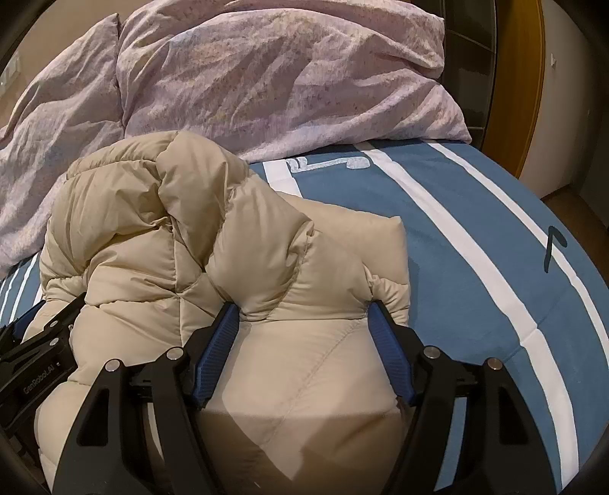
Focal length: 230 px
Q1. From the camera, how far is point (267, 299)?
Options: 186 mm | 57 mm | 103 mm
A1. 103 mm

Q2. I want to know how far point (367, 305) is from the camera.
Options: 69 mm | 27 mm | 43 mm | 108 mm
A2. 108 mm

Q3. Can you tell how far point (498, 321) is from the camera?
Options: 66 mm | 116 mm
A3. 116 mm

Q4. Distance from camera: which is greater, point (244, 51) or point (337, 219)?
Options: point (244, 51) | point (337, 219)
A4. point (244, 51)

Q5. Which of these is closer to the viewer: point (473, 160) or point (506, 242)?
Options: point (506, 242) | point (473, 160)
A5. point (506, 242)

